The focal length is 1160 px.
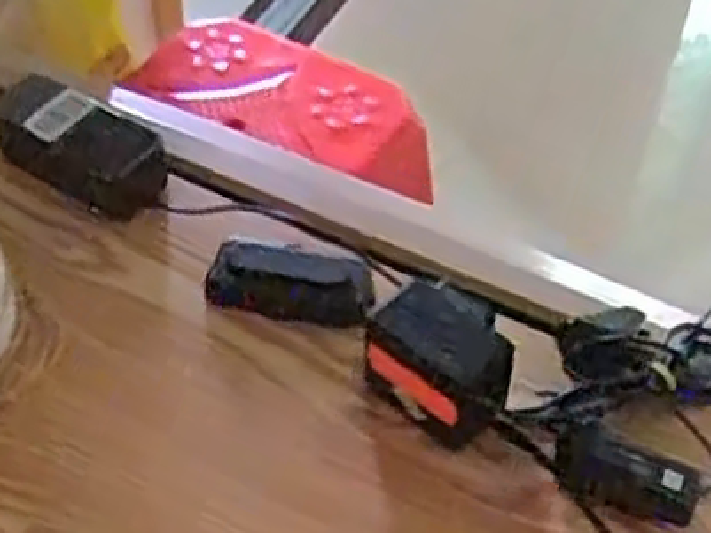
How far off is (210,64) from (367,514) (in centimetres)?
66.0

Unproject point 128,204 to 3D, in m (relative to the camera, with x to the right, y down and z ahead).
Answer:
(-0.159, -0.043, 0.802)

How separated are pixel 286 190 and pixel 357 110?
0.329m

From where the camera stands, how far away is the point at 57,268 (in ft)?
2.488

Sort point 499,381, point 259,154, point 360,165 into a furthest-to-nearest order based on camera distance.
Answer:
point 360,165
point 259,154
point 499,381

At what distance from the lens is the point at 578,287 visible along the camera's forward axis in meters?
0.788

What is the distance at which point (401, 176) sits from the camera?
111.8 centimetres

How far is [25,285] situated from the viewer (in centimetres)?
73.7

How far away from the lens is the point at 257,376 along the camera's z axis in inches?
28.16

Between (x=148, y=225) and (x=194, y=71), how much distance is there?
0.435 m

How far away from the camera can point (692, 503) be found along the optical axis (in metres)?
0.658

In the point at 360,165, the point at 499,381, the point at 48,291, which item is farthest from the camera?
the point at 360,165

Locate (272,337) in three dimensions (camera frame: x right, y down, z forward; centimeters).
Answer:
(-5.3, 4.5, 73.7)

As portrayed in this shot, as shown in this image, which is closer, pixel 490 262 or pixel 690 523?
pixel 690 523

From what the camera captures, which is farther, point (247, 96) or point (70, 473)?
point (247, 96)

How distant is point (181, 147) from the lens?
0.845m

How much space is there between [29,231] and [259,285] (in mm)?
161

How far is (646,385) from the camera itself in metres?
0.684

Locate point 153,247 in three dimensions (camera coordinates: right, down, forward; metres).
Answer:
(-0.138, -0.013, 0.784)

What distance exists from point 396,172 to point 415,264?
1.128 ft

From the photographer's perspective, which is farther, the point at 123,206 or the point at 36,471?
the point at 123,206

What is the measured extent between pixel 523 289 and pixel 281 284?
0.523 feet

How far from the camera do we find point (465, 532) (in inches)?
25.65
